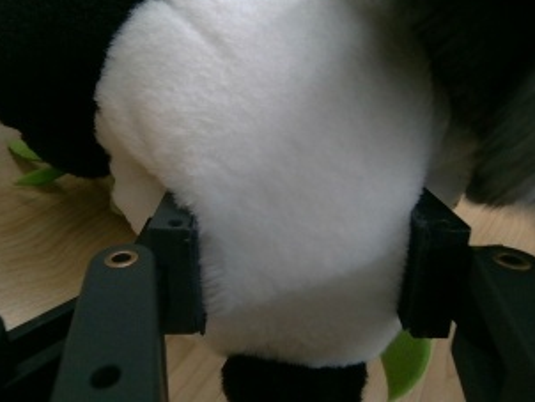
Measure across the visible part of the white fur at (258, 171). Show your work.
Actual span ≈ 7.6 cm
Edges: (114, 171), (426, 171)
Span in pixels = 426 − 114 = 312 px
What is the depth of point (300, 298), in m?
0.081
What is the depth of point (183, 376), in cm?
15.4
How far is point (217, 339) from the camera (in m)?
0.089
